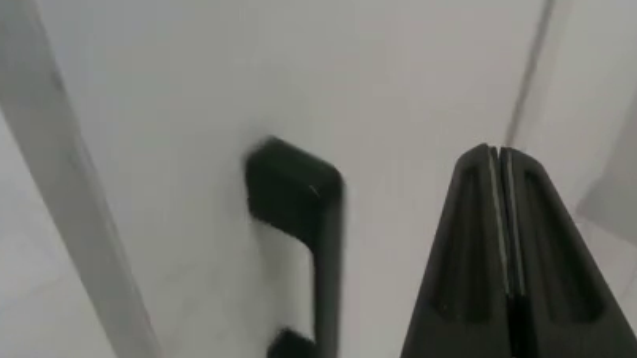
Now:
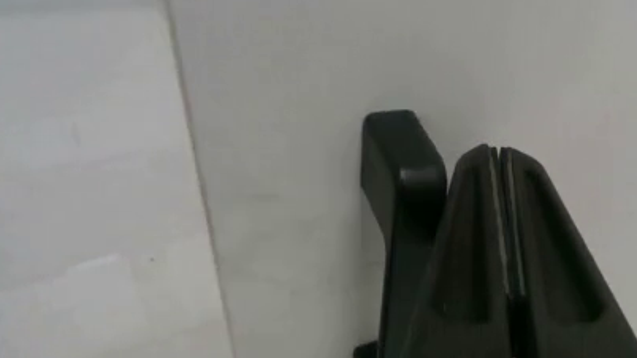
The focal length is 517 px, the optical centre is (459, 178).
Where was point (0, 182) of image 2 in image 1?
out of view
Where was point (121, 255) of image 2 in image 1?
out of view
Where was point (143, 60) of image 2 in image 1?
out of view
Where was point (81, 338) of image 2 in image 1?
out of view
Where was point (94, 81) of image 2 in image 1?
out of view
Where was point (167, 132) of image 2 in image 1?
out of view
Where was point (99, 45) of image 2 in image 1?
out of view
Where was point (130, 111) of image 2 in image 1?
out of view
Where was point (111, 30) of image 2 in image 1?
out of view
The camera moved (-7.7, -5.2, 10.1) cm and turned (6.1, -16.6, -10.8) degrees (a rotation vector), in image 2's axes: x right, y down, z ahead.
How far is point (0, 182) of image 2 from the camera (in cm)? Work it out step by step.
Same point in image 1: out of view, so can't triangulate
Estimated depth ≈ 103.4 cm
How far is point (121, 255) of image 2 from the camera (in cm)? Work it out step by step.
Same point in image 1: out of view, so can't triangulate
Estimated depth ≈ 94.8 cm
